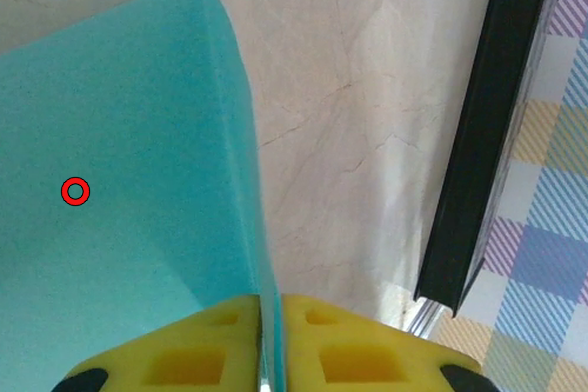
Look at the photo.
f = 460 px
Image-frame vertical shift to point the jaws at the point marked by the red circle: up
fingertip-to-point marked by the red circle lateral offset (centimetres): 4.1 left
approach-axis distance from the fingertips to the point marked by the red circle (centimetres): 1.4
